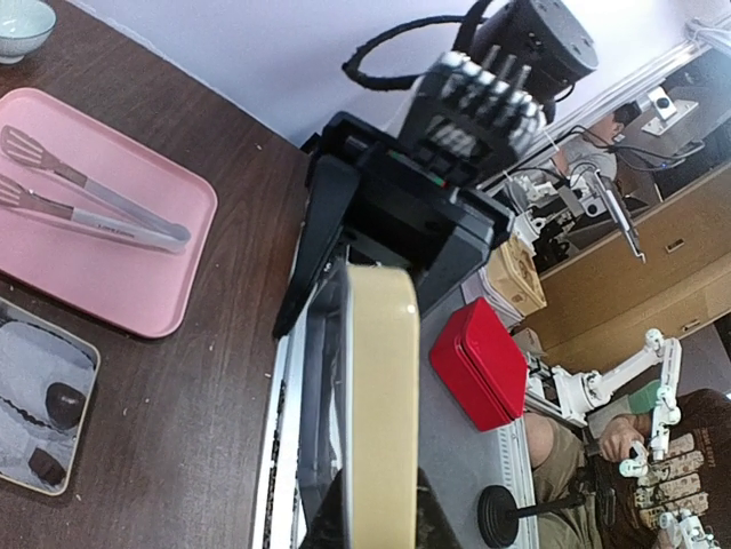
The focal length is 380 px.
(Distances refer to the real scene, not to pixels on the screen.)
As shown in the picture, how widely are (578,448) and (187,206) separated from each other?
98.1 centimetres

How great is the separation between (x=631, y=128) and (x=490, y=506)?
29.32 inches

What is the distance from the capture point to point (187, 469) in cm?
28.1

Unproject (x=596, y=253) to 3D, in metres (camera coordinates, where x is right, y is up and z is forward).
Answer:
(1.674, 0.247, 2.577)

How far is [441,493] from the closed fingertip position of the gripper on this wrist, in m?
0.461

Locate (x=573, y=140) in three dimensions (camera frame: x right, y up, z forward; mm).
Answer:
(386, 283, 644)

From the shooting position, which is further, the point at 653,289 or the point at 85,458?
the point at 653,289

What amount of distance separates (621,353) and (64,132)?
9.241ft

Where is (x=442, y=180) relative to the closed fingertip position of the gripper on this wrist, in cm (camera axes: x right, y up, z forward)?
(2.9, 10.0, 7.4)

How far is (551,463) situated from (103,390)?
87.0cm

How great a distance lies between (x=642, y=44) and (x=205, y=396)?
0.872 metres

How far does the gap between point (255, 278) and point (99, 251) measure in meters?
0.185

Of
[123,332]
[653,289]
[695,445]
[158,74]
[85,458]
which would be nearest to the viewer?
[85,458]

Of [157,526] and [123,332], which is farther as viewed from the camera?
[123,332]

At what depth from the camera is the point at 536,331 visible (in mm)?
2749

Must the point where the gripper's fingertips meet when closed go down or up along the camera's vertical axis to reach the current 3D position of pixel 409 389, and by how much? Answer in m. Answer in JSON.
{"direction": "up", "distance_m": 0.036}

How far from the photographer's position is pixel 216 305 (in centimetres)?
38.4

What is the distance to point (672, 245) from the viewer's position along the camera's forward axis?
2.133 m

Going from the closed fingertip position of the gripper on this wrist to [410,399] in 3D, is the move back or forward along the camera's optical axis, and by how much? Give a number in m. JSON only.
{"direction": "back", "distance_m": 0.033}

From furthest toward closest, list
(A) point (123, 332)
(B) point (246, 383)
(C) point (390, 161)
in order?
(B) point (246, 383), (A) point (123, 332), (C) point (390, 161)

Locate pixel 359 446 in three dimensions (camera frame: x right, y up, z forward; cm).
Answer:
(-0.3, -2.5, 5.7)

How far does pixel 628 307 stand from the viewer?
2.255m

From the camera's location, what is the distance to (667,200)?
2223 millimetres

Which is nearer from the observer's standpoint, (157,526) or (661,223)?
(157,526)

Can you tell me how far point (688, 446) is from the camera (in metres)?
0.709

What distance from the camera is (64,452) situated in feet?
0.657

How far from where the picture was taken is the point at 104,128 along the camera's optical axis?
1.140ft
